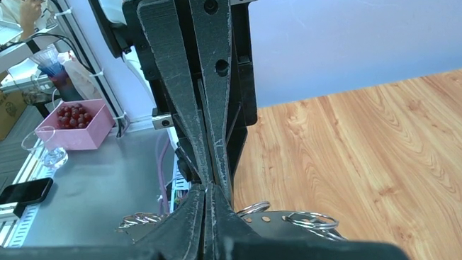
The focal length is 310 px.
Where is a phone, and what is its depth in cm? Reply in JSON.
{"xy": [27, 193], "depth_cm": 75.8}
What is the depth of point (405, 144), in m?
0.613
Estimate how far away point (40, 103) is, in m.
1.582
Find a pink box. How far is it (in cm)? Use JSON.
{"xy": [76, 138], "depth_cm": 81.5}
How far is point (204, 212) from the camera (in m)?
0.106
